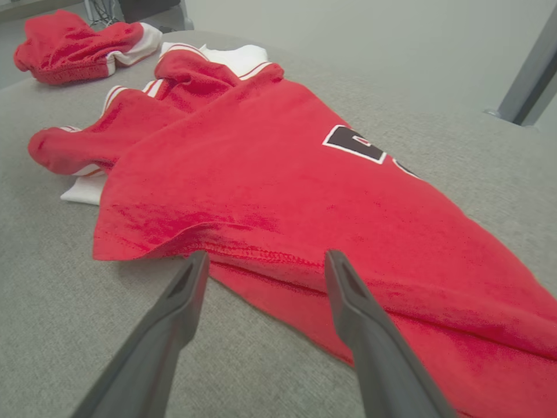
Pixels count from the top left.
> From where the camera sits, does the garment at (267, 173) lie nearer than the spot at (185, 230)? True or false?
False.
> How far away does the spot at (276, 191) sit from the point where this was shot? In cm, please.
18.0 centimeters.
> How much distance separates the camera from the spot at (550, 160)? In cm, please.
24.6 centimeters.
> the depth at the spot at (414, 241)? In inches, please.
6.2 inches.
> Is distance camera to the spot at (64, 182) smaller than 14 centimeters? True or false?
False.
